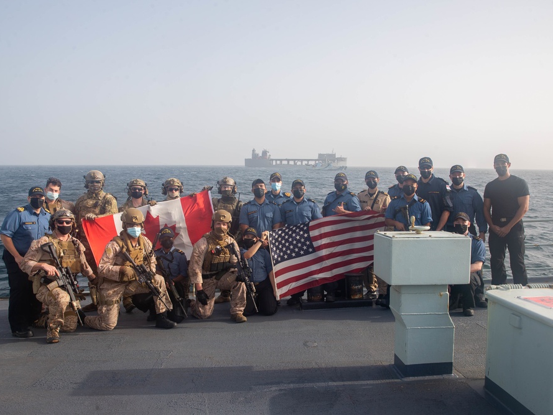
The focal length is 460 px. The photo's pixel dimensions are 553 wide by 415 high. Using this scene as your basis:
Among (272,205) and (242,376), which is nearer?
(242,376)

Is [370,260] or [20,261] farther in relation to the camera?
[370,260]

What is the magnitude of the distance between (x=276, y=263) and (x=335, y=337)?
1624 millimetres

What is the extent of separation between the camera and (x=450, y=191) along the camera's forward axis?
22.3 ft

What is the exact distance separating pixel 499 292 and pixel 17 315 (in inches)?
207

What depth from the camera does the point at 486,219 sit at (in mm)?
6729

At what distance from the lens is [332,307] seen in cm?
645

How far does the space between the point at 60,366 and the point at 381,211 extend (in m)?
4.92

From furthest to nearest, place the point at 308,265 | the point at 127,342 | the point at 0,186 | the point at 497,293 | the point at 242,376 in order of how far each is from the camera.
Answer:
1. the point at 0,186
2. the point at 308,265
3. the point at 127,342
4. the point at 242,376
5. the point at 497,293

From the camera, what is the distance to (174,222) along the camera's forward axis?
746 centimetres

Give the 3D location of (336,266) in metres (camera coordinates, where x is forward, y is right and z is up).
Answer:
(6.71, 0.87, -0.86)

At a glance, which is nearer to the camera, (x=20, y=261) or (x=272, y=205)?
(x=20, y=261)

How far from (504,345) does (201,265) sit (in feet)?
12.7

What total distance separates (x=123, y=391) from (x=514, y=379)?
309cm

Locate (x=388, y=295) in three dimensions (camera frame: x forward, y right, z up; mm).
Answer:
(6306, 1521, -1201)

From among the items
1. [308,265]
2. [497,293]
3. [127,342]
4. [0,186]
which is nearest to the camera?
[497,293]

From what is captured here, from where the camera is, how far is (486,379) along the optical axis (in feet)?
12.3

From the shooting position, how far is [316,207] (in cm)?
725

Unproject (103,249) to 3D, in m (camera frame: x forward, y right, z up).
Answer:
(6.74, -2.52, -0.61)

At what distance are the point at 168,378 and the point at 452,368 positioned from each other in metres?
2.55

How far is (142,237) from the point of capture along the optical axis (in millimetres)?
6068

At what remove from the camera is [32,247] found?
18.2ft

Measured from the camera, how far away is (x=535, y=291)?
3.59 metres
